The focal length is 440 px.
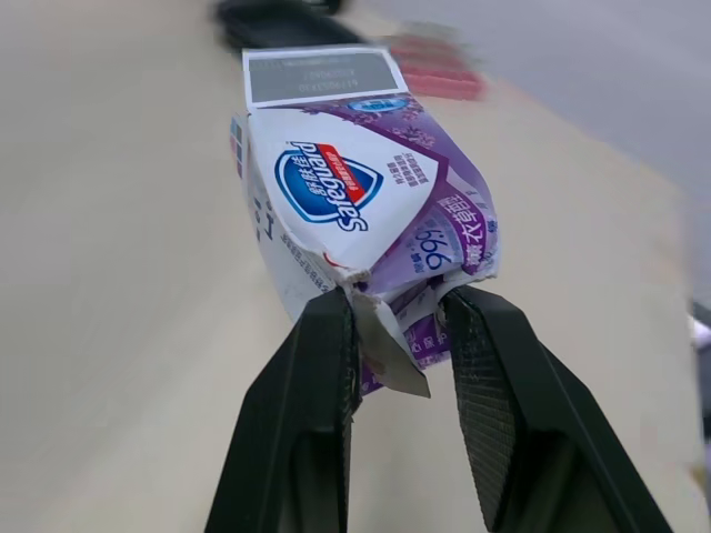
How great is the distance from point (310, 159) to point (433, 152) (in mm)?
36

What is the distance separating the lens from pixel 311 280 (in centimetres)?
11.0

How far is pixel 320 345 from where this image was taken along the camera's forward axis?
71mm

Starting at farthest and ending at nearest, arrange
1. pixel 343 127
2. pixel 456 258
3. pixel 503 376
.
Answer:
pixel 343 127
pixel 456 258
pixel 503 376

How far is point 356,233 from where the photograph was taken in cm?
10.2

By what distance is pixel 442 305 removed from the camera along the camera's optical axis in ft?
0.320

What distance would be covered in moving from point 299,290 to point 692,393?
30.3 centimetres

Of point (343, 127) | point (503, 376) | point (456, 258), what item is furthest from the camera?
point (343, 127)

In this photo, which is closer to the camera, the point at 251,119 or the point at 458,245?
the point at 458,245

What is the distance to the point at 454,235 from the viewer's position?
0.101 m

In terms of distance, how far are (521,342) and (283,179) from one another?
3.00 inches

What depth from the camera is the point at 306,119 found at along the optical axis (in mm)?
137

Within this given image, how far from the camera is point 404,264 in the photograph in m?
0.096

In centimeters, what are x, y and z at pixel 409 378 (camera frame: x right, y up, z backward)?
(1.2, -2.6, -10.1)

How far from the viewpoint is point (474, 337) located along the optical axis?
77mm

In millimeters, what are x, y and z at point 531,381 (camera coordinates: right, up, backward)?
(25, -17, -64)

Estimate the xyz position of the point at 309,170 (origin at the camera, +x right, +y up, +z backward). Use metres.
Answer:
(-0.013, 0.027, -0.120)

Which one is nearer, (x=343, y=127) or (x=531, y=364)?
(x=531, y=364)

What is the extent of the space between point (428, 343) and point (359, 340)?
0.70 inches

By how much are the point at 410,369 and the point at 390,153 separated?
6.2cm

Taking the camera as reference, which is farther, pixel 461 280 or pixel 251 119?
pixel 251 119

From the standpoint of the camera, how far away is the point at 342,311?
8.0cm
